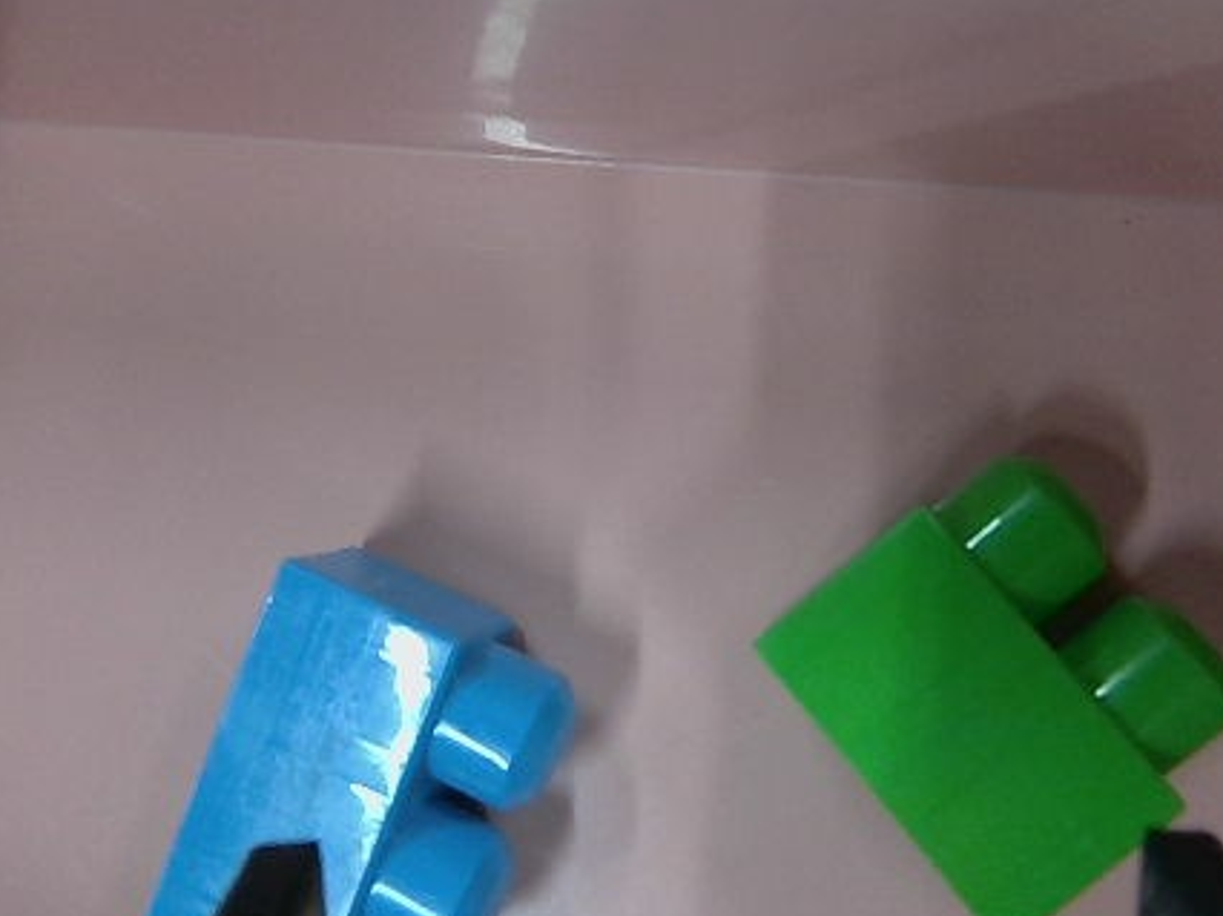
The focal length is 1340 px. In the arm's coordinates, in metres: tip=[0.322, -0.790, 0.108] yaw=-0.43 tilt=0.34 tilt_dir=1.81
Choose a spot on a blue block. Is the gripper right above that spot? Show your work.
Blue block: at (386, 713)
Spot straight below the gripper: (805, 763)
Offset right in the picture: about -0.070 m
Offset up in the picture: about 0.012 m
Picture right, in the arm's axes = (cos(yaw), sin(yaw)) = (cos(-0.43), sin(-0.43)) = (0.909, -0.417)
Picture up, in the arm's axes = (-sin(yaw), cos(yaw)) = (0.417, 0.909)
Move = offset right * picture right + offset up * picture up = -0.070 * (0.909, -0.417) + 0.012 * (0.417, 0.909) = (-0.059, 0.040) m
Target = tip + move = (0.322, -0.790) + (-0.059, 0.040) = (0.263, -0.750) m
Length of the move = sqrt((-0.059)^2 + 0.040^2) = 0.071 m
Lined up (within 0.02 m)? 0.071 >= 0.02, so no
